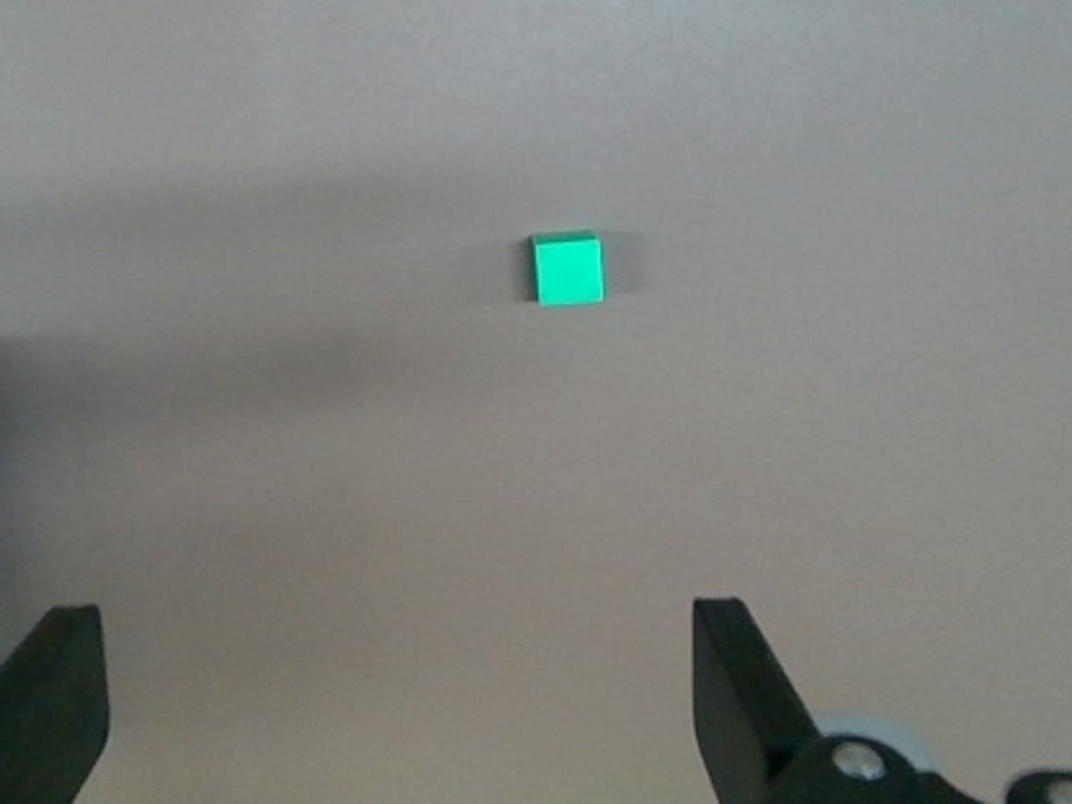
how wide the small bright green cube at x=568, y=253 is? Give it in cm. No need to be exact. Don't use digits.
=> Four centimetres
